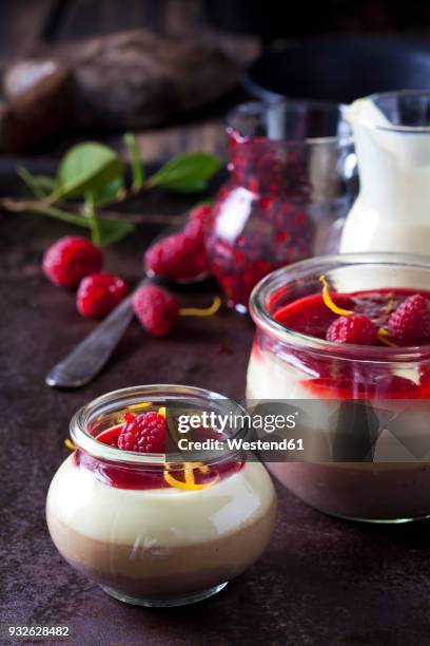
Q: I'm curious how long the glass jar rim @ (135, 399) is. In inches, please.
A: 2.7
Q: With the gripper opened to 6 inches, will the small glass jar of pudding @ (156, 501) fit between the fingers?
A: Yes.
Q: Based on this photo, what's the distance between the glass jar rim @ (135, 399) and the small glass jar of pudding @ (156, 501)? In inches, please.
A: 2.5
Q: Where along the depth axis is the glass jar rim @ (135, 399), counting from the camera? In inches, please.
A: 24.6
